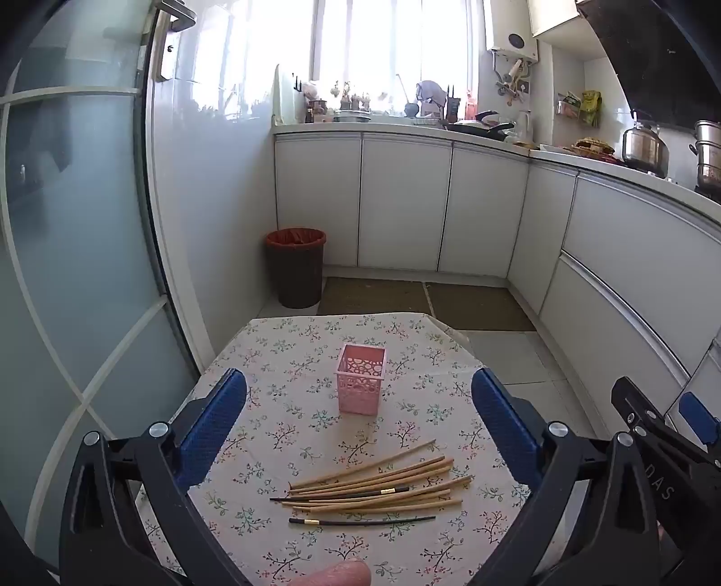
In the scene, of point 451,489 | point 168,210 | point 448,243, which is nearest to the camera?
point 451,489

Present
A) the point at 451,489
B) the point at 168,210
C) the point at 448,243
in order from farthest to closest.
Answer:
the point at 448,243 > the point at 168,210 > the point at 451,489

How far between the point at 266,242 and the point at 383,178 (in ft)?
1.864

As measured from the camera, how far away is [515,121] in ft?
4.293

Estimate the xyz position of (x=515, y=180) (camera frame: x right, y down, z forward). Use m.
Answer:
(0.718, -0.532, 1.069)

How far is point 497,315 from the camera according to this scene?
3.893 ft

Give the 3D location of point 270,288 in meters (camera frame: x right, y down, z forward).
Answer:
(-0.427, -0.027, 1.265)

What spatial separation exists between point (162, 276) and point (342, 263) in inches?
38.73

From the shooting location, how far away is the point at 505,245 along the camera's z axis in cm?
123.6

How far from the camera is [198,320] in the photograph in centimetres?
56.2

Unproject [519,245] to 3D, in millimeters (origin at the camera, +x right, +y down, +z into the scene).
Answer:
(773, -238, 1179)

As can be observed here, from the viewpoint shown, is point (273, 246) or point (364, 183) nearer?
point (273, 246)

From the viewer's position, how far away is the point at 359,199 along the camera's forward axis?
1193 mm

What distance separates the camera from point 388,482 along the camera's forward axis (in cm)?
32.1

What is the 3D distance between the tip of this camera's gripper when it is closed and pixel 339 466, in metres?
0.304

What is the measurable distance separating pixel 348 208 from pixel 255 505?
1163mm

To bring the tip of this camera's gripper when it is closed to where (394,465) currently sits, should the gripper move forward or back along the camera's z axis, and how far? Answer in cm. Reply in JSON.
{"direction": "forward", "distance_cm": 21.7}

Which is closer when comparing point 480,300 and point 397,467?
point 397,467

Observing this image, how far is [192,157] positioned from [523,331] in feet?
4.554

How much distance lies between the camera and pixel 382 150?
107.4 cm

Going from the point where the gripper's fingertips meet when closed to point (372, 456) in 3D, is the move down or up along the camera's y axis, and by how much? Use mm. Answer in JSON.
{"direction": "down", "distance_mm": 205}

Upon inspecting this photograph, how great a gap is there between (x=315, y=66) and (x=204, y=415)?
204.3 cm

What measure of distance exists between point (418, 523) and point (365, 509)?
7.4 cm

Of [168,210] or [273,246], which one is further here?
[273,246]

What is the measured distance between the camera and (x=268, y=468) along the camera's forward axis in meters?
0.328

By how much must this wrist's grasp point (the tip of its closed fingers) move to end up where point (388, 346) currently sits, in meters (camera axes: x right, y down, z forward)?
(0.059, 0.077, 0.458)

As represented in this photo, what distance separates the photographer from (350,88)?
4.695 feet
